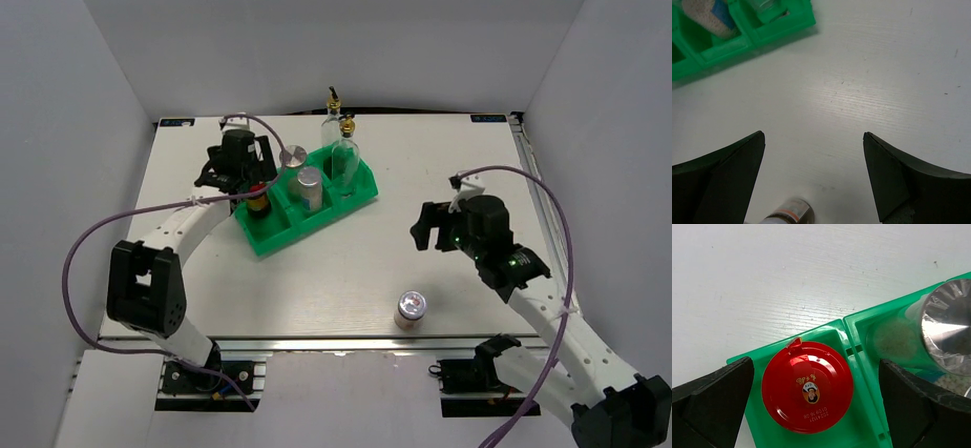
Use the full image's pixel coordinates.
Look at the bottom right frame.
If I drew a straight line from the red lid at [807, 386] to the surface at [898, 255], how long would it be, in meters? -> 0.255 m
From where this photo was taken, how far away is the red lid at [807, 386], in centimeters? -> 15.8 cm
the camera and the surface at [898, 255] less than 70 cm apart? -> Yes
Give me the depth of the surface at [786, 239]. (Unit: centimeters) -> 31.4 cm
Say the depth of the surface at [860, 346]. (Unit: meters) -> 0.225 m
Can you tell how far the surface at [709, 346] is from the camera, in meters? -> 0.292 m
